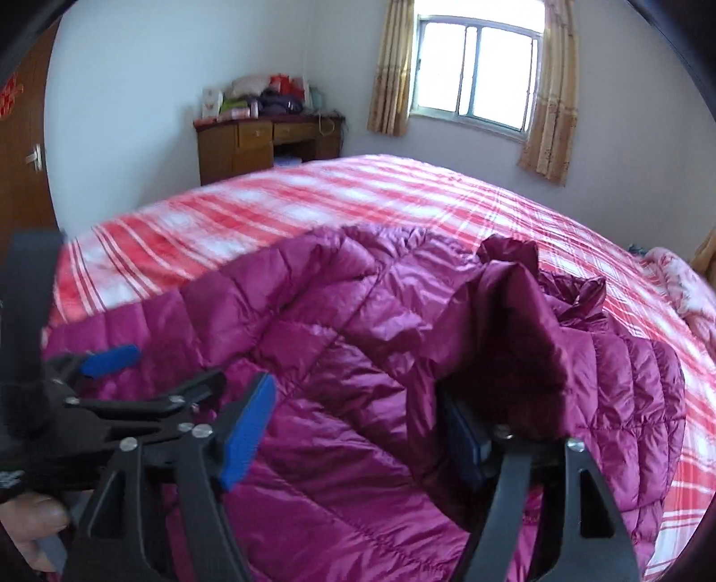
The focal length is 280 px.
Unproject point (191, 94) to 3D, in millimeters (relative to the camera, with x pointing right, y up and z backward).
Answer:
(-1189, 1577, -1323)

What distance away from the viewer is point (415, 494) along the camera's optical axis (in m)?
0.11

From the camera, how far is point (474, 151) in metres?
1.66

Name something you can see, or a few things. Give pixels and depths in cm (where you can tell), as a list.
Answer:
- pink blanket [688,285]
- jacket [336,357]: 16.7 cm
- wooden door [27,147]

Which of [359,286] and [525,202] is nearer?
[359,286]

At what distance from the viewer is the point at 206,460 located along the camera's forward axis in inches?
2.47

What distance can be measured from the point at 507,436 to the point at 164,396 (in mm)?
137

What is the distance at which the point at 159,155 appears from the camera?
4.645 feet

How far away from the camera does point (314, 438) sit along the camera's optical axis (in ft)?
0.42

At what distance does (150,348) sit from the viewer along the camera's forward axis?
16.3 cm

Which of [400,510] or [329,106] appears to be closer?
[400,510]

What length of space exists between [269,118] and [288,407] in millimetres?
1952

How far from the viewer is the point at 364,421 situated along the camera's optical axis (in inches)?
5.46

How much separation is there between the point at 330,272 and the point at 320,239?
0.102 feet

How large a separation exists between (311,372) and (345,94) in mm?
2618

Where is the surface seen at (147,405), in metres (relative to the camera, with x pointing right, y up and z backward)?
(-0.087, -0.043, -0.088)

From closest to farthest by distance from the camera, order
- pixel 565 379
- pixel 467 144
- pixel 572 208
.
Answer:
pixel 565 379
pixel 572 208
pixel 467 144

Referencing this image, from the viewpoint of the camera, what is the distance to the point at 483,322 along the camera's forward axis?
9.2cm
